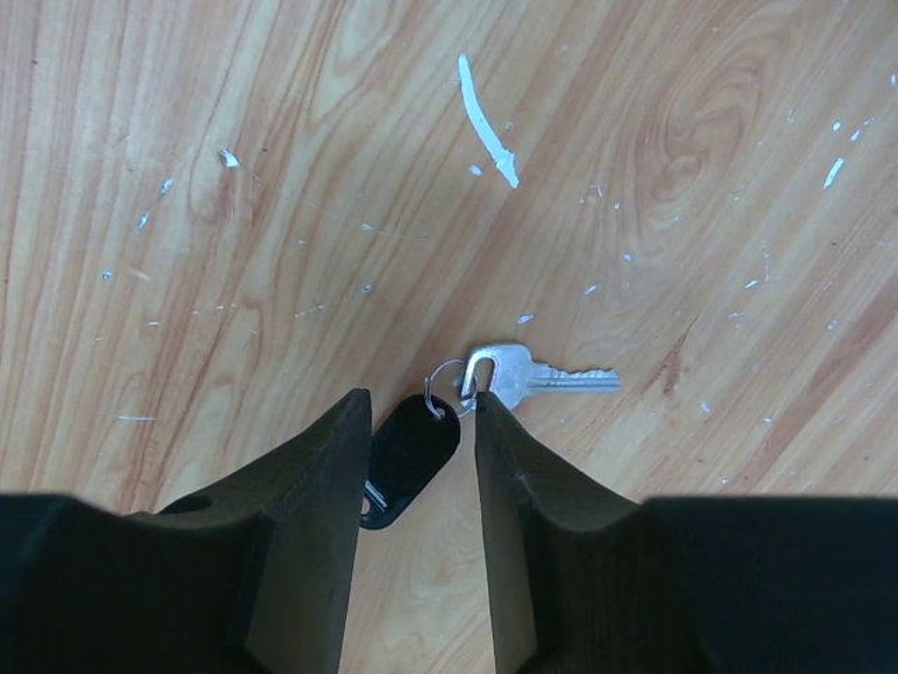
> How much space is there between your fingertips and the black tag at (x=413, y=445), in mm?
approx. 21 millimeters
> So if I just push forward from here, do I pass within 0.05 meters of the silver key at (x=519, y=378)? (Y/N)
Y
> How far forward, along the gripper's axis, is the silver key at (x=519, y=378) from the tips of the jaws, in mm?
approx. 17 millimeters
